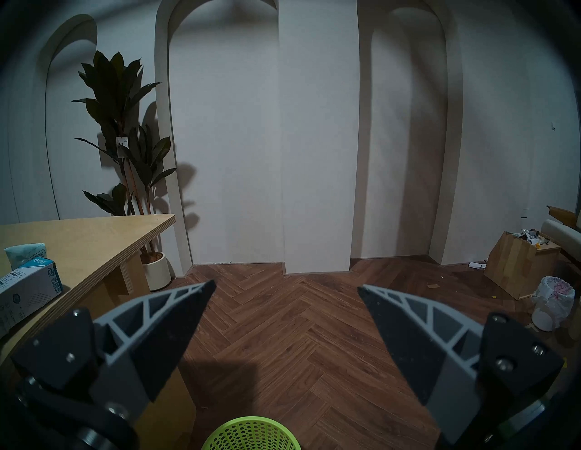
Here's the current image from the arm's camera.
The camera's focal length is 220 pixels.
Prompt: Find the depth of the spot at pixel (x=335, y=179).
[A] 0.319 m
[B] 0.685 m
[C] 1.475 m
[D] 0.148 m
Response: [C]

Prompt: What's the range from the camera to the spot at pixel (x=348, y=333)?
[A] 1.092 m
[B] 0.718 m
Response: [A]

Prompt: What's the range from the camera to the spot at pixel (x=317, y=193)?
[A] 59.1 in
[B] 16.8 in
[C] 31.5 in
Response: [A]

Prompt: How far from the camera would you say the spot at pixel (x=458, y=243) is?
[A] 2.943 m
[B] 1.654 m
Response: [B]

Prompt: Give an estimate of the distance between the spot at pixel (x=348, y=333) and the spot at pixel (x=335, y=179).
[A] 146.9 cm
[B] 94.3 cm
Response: [B]

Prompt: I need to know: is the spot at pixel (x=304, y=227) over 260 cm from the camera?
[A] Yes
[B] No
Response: [B]

